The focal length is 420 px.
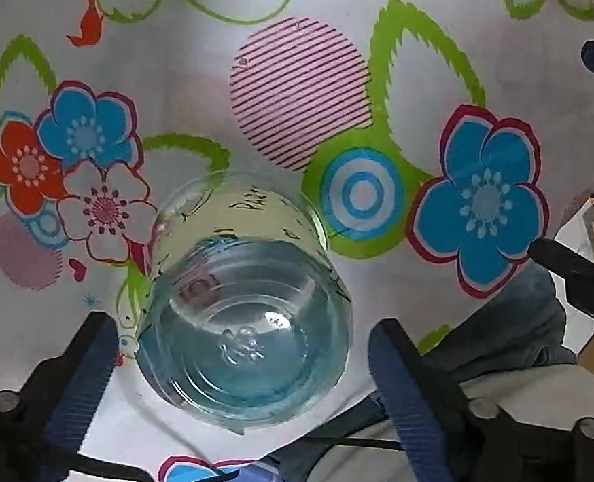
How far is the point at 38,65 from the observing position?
13.0cm

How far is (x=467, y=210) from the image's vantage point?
0.187m

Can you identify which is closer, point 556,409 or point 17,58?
point 17,58

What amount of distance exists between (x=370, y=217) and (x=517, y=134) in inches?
3.47

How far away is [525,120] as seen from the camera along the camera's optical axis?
7.07 inches

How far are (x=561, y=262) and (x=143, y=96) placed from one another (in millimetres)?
167

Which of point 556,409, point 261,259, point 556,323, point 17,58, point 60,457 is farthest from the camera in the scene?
point 556,323

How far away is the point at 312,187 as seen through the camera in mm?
169

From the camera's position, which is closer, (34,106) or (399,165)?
(34,106)

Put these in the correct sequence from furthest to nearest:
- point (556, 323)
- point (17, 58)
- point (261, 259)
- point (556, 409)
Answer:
point (556, 323) → point (556, 409) → point (17, 58) → point (261, 259)

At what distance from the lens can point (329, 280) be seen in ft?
0.351

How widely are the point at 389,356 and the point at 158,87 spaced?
0.123 metres

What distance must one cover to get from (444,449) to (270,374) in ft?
0.178

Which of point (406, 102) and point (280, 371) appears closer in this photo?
point (280, 371)

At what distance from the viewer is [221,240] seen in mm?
101

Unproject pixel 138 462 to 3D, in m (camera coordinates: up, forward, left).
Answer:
(-0.128, 0.200, 0.085)

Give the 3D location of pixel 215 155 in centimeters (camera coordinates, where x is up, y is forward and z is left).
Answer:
(3.3, 15.7, 3.1)

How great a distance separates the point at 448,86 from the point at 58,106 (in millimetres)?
164

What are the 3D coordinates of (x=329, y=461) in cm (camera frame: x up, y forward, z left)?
(-23.0, 39.2, -4.0)

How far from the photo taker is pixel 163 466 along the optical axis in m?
0.204

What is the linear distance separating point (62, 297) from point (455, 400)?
0.159 meters

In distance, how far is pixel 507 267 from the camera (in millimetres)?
202

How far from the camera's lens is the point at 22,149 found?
13.9 cm
